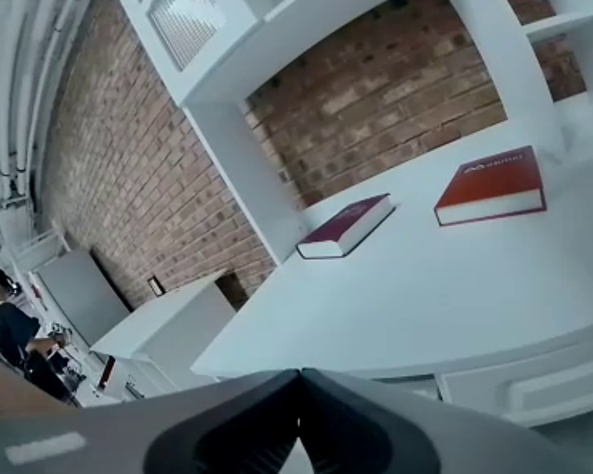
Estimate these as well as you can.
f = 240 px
What distance is the bright red book at x=491, y=184 from the camera at? A rough figure will do.
About 324 mm from the camera.
Point to a dark red book, then give the depth in millimeters.
x=346, y=224, 510 mm
